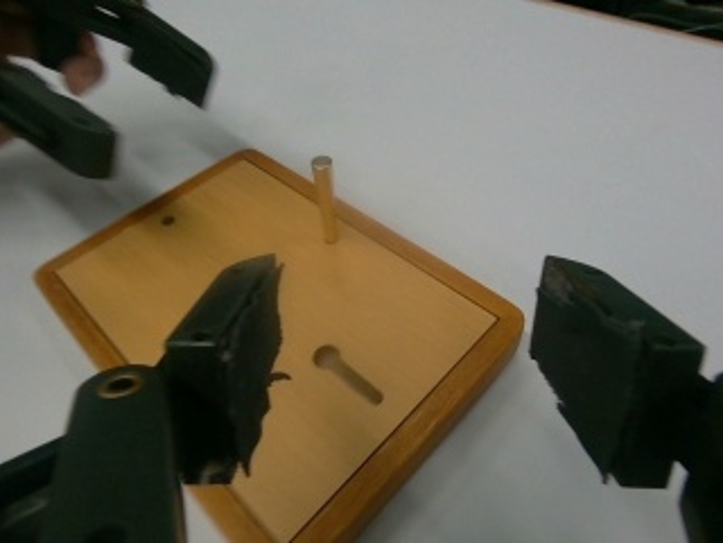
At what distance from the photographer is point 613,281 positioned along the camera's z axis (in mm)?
88

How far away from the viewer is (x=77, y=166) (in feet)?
0.534

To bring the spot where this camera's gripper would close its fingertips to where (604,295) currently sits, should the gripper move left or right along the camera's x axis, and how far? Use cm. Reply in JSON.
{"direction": "right", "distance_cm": 3.3}

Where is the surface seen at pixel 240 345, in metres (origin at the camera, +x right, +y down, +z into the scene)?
(-0.018, 0.011, 0.074)

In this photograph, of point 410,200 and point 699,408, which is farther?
point 410,200

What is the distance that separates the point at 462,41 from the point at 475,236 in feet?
0.693

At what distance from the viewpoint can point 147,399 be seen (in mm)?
64

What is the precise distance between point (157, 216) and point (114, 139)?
0.068m

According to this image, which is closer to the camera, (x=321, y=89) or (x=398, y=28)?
(x=321, y=89)

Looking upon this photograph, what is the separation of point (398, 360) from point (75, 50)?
0.659 ft

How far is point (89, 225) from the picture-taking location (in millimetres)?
256

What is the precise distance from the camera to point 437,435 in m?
0.153

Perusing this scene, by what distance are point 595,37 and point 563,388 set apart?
36.3 centimetres

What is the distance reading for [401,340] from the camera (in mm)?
173

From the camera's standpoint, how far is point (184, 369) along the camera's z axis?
69mm

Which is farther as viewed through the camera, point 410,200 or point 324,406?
point 410,200

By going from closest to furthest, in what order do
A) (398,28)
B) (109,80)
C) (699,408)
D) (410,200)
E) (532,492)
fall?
1. (699,408)
2. (532,492)
3. (410,200)
4. (109,80)
5. (398,28)

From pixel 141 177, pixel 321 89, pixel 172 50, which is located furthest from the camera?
pixel 321 89

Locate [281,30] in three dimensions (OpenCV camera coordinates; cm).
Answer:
(-6.7, -20.0, 40.7)

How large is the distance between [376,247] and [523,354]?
7.1 cm

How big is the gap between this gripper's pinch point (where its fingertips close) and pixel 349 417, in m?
0.059

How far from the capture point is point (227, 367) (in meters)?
0.070

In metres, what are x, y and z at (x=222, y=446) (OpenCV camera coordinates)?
(-0.021, 0.026, 0.073)

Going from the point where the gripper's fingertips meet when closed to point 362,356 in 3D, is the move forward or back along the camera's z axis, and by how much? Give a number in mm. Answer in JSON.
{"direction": "forward", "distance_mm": 57}

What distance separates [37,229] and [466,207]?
0.225 m

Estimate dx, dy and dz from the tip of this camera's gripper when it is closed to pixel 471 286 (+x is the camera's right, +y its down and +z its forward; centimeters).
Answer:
(3.3, -0.1, 7.4)

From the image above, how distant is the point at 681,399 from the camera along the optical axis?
2.84 inches
